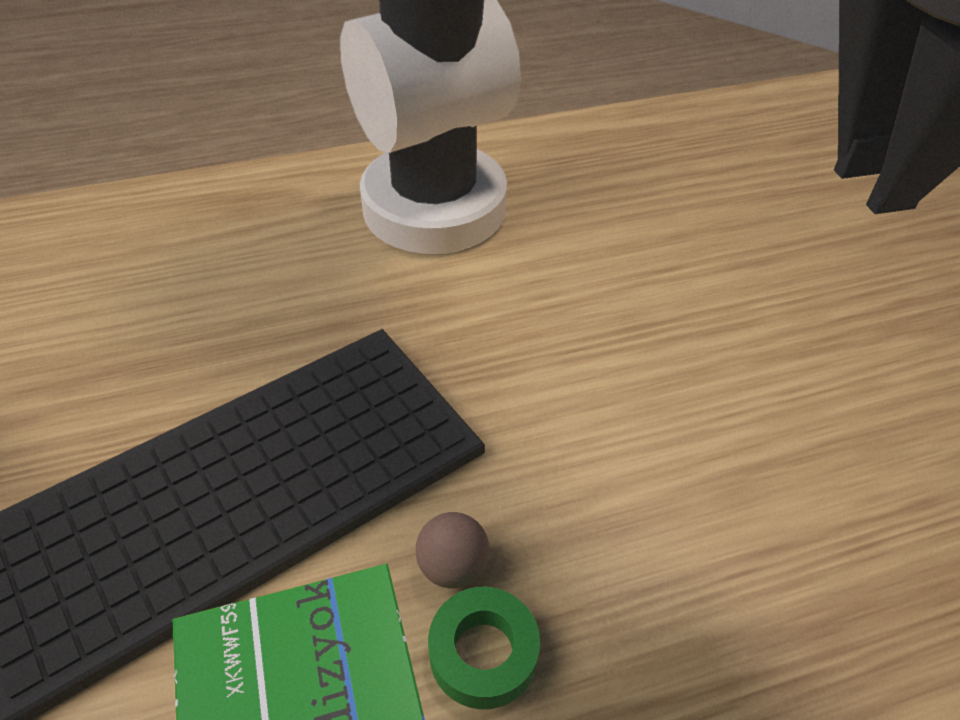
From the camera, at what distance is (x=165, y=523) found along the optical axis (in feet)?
1.504

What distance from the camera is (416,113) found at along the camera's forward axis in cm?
55.3

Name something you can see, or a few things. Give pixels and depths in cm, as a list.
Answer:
- ball (452, 550): 42.3 cm

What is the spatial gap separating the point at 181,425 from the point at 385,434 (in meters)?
0.136

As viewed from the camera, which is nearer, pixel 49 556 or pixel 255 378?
pixel 49 556

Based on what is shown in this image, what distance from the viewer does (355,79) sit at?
1.936 ft

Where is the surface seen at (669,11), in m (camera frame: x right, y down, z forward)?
(0.650, -1.196, 2.648)

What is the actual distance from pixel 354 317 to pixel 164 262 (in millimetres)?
176

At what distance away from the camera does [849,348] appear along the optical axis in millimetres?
585

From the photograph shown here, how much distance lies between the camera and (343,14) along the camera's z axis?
2.598 metres

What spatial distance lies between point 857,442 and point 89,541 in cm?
49.4

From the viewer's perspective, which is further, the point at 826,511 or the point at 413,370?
the point at 413,370

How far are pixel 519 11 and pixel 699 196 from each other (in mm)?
2184

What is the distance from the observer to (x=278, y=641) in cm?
23.4

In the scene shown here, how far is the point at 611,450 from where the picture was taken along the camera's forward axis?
1.703 ft

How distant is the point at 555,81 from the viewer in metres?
2.316

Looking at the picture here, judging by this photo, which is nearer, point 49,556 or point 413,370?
point 49,556

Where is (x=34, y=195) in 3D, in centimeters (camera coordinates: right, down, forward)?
(-40.4, -14.9, 69.9)
